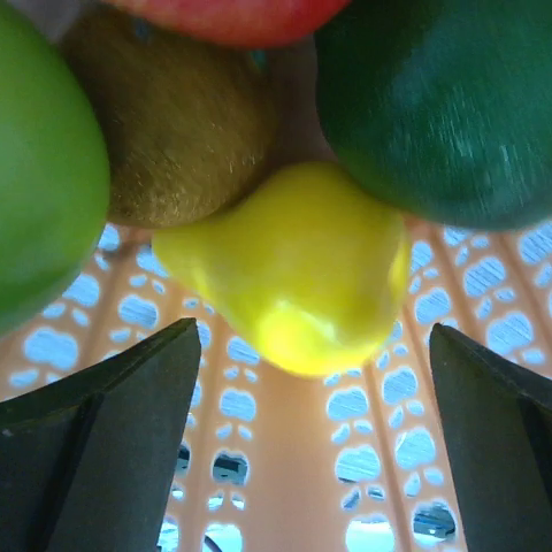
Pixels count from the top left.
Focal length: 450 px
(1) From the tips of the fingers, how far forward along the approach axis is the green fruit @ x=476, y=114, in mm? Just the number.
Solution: 8
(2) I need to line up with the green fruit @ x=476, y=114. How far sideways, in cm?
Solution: 3.6 right
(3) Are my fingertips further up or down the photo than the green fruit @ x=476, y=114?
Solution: down
